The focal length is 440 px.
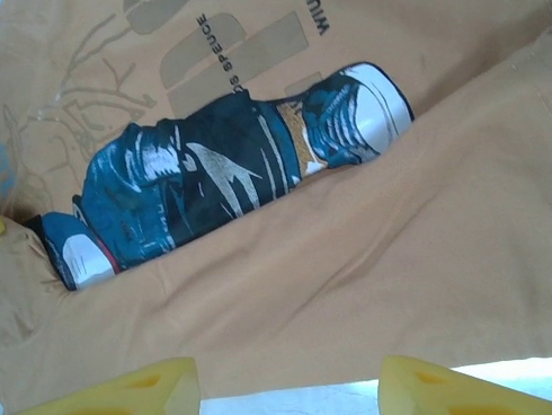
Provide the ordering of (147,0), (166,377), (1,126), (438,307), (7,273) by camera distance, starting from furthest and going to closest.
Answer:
(7,273) > (1,126) > (147,0) > (438,307) > (166,377)

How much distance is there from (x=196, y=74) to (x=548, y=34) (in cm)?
17.0

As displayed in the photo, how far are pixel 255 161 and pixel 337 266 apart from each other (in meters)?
0.071

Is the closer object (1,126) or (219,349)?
(219,349)

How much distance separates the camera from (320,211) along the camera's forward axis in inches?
8.91

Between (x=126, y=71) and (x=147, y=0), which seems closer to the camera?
(x=147, y=0)

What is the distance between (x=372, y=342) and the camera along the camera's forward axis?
0.229 m

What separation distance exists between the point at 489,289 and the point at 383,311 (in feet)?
0.172

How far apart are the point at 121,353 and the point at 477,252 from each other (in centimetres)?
28.6

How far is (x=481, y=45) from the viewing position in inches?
6.77

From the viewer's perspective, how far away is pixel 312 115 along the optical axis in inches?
8.50

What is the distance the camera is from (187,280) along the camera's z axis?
29.1 centimetres

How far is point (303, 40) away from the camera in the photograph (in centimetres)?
21.0

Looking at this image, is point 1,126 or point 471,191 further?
point 1,126

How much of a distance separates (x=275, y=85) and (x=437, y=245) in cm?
11.1

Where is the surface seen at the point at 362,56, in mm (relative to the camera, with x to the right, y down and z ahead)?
(39, -67, 198)

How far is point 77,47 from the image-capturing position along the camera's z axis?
0.968ft

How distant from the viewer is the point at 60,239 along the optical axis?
0.361m

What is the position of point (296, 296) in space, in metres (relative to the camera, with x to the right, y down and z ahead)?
(0.012, 0.050, 0.248)

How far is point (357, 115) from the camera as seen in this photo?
8.07 inches

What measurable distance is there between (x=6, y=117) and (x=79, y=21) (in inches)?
4.99

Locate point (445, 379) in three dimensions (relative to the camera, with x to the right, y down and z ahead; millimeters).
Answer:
(30, 30, 76)

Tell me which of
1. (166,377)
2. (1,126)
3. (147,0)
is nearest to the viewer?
(166,377)
